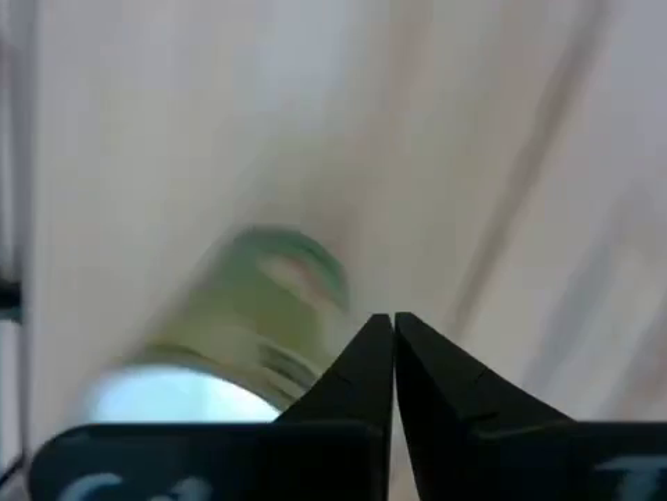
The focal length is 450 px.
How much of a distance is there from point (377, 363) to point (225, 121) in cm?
13.5

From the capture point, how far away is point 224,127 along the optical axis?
7.11 inches

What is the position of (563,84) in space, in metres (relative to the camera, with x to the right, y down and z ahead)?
(0.107, -0.077, 0.205)

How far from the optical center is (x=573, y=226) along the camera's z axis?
22.9 centimetres

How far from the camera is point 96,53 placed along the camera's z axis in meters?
0.175

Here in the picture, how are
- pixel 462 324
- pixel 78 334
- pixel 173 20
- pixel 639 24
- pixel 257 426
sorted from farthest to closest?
pixel 462 324
pixel 78 334
pixel 639 24
pixel 173 20
pixel 257 426

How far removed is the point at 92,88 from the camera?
0.589 feet

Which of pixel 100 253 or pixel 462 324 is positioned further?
pixel 462 324

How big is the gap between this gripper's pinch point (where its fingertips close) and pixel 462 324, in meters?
0.161

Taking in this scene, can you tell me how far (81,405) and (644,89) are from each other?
322 mm

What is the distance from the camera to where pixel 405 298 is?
0.202 meters

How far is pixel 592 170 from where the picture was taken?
21.8 centimetres

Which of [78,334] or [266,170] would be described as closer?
[266,170]

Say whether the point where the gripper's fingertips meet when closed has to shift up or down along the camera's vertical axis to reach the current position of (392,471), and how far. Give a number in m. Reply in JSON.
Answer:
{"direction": "down", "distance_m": 0.130}

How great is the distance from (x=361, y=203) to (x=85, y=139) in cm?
11.7

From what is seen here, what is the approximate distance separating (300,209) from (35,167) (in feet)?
0.374

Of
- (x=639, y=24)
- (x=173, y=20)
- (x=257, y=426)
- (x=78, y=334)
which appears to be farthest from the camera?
(x=78, y=334)

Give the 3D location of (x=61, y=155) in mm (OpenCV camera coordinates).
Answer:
(-113, -40, 191)

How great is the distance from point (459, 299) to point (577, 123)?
4.23 inches

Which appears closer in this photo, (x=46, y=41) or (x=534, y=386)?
(x=46, y=41)

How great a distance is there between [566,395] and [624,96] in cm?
17.4

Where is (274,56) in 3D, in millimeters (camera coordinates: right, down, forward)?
(-22, -72, 169)

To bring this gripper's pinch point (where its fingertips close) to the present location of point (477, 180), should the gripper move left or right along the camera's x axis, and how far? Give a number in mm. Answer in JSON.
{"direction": "right", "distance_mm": 44}

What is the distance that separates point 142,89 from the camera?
17.8 centimetres

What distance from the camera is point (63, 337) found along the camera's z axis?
0.227 metres

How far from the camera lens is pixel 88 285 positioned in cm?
21.4

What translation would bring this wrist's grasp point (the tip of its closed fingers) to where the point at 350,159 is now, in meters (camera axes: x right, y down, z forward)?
(-0.007, -0.057, 0.072)
